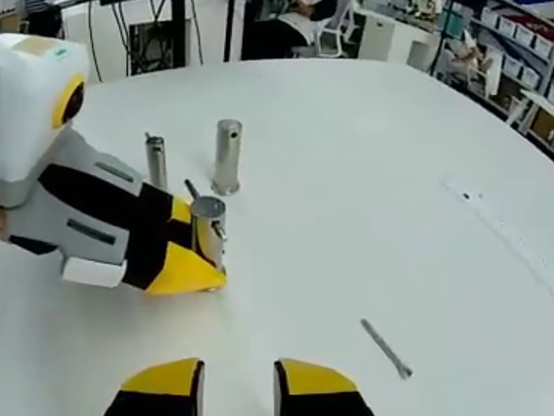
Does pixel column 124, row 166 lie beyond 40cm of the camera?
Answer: Nope
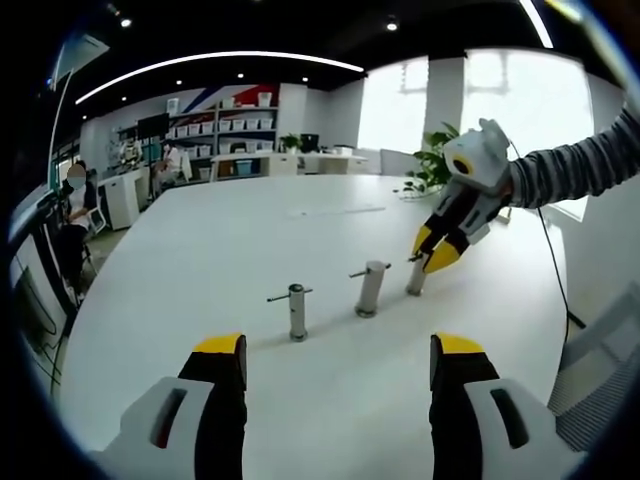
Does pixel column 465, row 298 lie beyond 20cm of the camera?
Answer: Yep
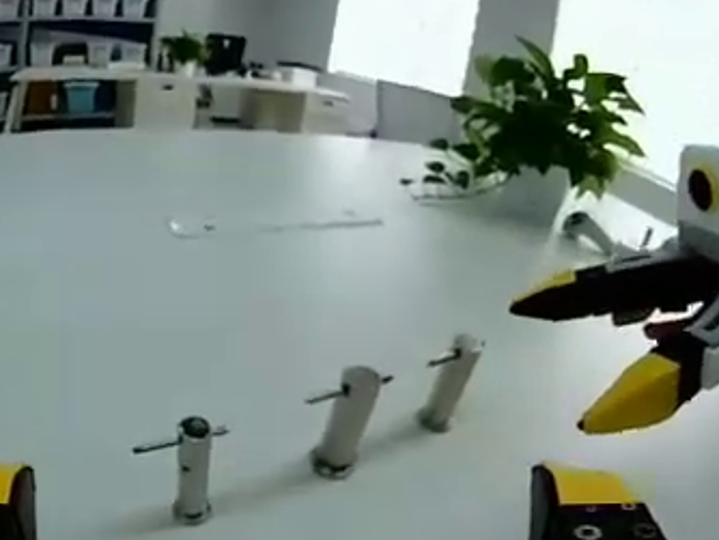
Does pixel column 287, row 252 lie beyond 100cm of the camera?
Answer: Nope
